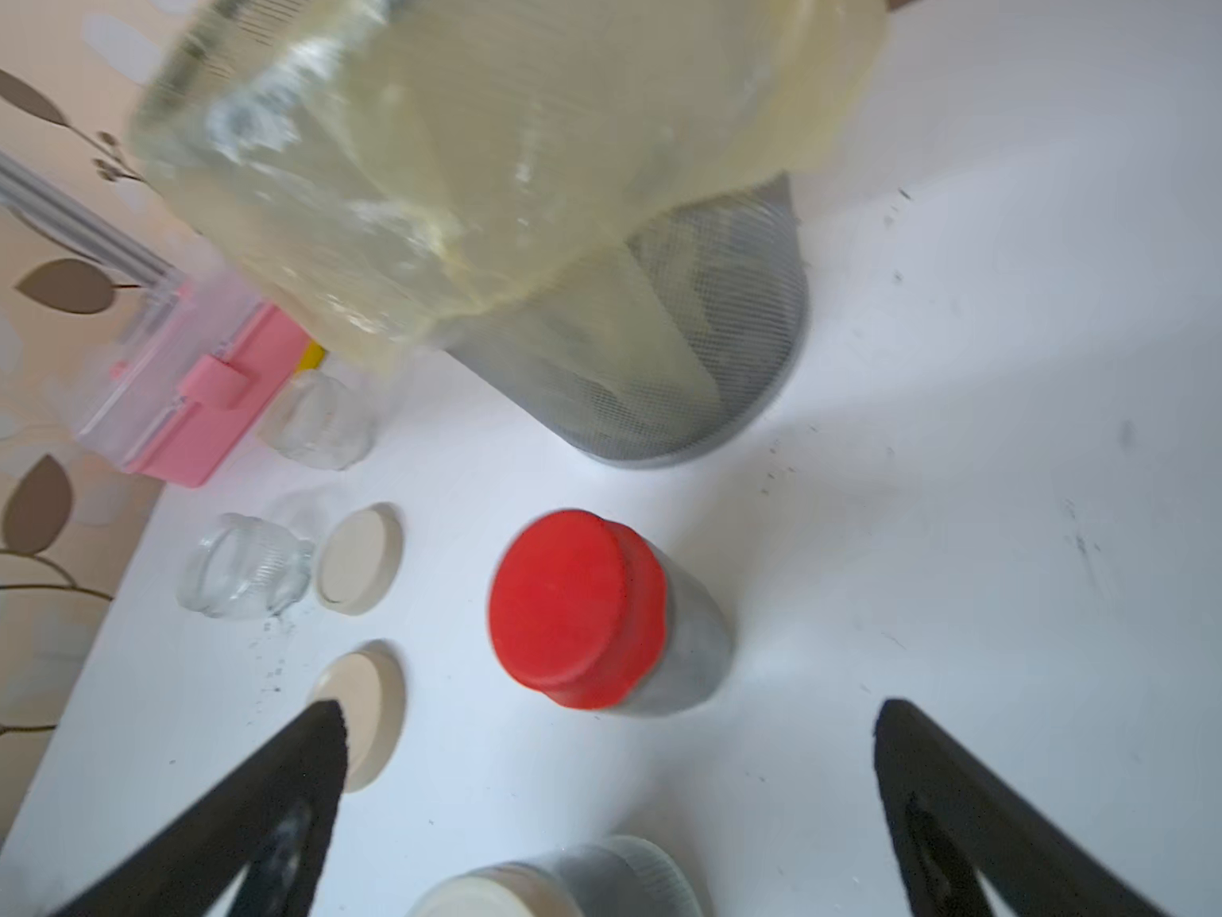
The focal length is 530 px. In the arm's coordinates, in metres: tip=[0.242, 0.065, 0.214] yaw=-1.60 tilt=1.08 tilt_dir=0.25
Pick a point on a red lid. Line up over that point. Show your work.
Red lid: at (578, 590)
Where the gripper would land: (806, 767)
Gap right in the picture: about -0.053 m
Gap up in the picture: about 0.051 m
Picture right, in the arm's axes = (cos(yaw), sin(yaw)) = (cos(-1.60), sin(-1.60)) = (-0.029, -1.000)
Picture up, in the arm's axes = (-sin(yaw), cos(yaw)) = (1.000, -0.029)
Move = gap right * picture right + gap up * picture up = -0.053 * (-0.029, -1.000) + 0.051 * (1.000, -0.029) = (0.053, 0.052) m
New position = tip + move = (0.242, 0.065) + (0.053, 0.052) = (0.295, 0.117) m
Distance to move = sqrt(0.053^2 + 0.052^2) = 0.074 m
Lined up before moving (within 0.02 m)? 0.074 >= 0.02, so no
